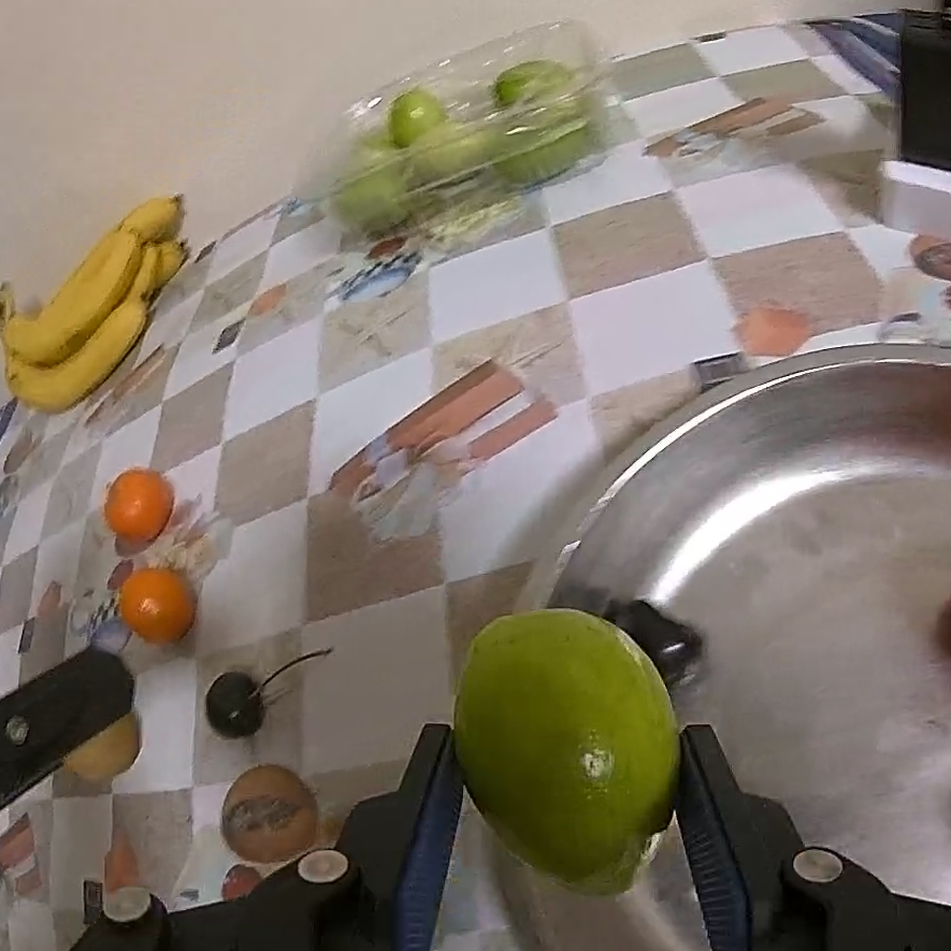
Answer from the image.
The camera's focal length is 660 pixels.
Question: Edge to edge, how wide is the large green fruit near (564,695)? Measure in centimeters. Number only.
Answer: 3.8

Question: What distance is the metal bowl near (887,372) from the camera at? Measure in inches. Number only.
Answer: 7.2

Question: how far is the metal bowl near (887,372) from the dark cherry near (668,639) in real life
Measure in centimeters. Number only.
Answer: 11.0

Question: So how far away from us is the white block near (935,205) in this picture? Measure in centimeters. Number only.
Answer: 21.9

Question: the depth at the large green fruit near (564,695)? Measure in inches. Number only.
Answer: 4.1

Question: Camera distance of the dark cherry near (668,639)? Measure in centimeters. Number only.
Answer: 18.5

